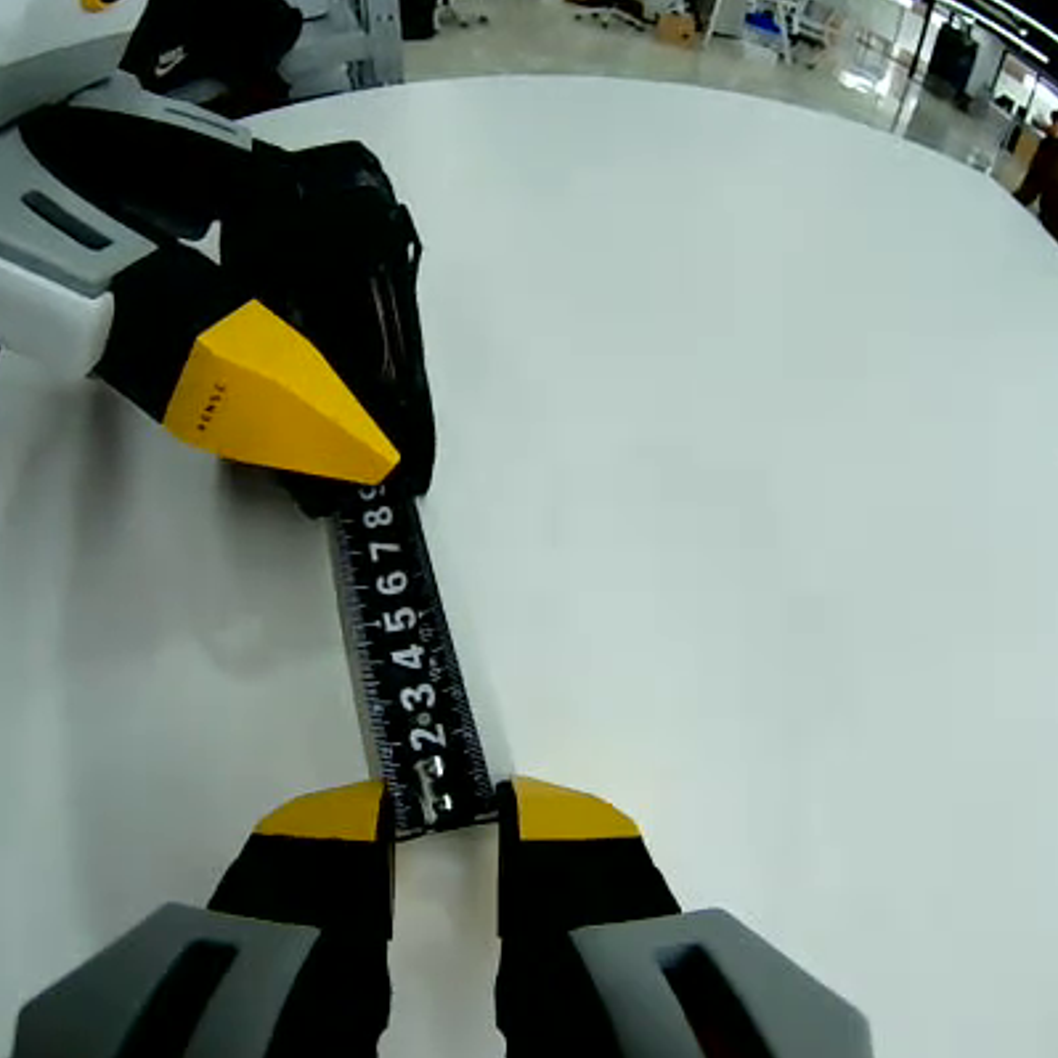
4.4 cm of clearance, enough for the black tape measure? Answer yes or no.
Yes
